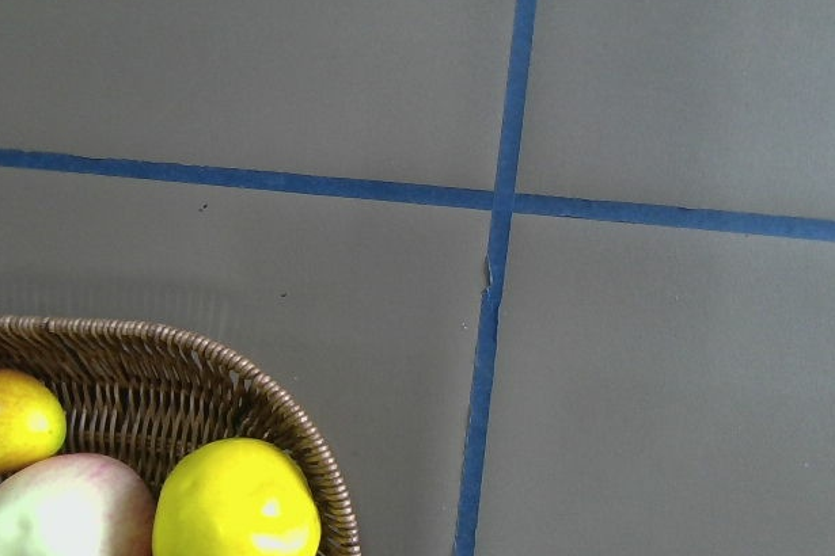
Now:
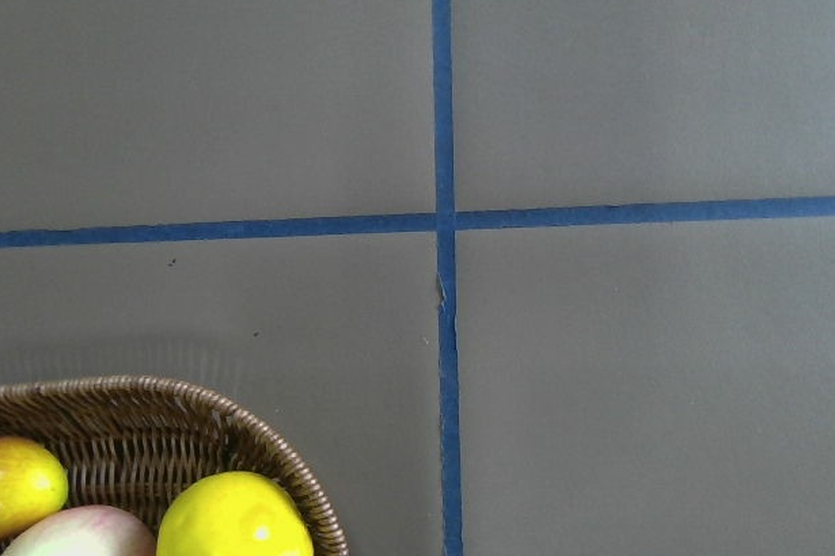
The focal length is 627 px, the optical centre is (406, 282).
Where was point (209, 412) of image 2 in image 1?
[227, 373]
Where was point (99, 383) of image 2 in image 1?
[114, 326]
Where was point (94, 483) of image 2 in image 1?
[93, 429]
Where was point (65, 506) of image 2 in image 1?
[61, 451]
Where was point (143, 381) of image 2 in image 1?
[160, 331]
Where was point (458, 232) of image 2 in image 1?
[515, 215]
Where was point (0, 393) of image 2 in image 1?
[5, 324]
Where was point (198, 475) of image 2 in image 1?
[205, 435]
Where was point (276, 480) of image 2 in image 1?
[288, 452]
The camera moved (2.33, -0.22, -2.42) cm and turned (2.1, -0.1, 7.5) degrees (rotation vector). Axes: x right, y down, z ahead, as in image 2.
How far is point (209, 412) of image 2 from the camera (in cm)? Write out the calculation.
Same point in image 1: (227, 373)
Lens distortion: small
Without the rotation = (227, 373) rotated by (-2.1, 0.1, -7.5) degrees = (242, 419)
Disparity in x = 242 - 209 = 33 px
Pixels from centre = 242 - 406 = -164 px
Depth = (focal length * move right - pixels from centre * move ahead) / disparity = (627 * 2.33 - (-164) * (-2.42)) / 33 = (1460.91 - 396.88) / 33 = 1064.03 / 33 = 32.2 cm
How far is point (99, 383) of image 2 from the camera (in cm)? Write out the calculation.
Same point in image 1: (114, 326)
Lens distortion: small
Without the rotation = (114, 326) rotated by (-2.1, 0.1, -7.5) degrees = (124, 387)
Disparity in x = 124 - 99 = 25 px
Pixels from centre = 124 - 406 = -282 px
Depth = (focal length * move right - pixels from centre * move ahead) / disparity = (627 * 2.33 - (-282) * (-2.42)) / 25 = (1460.91 - 682.44) / 25 = 778.47 / 25 = 31.1 cm
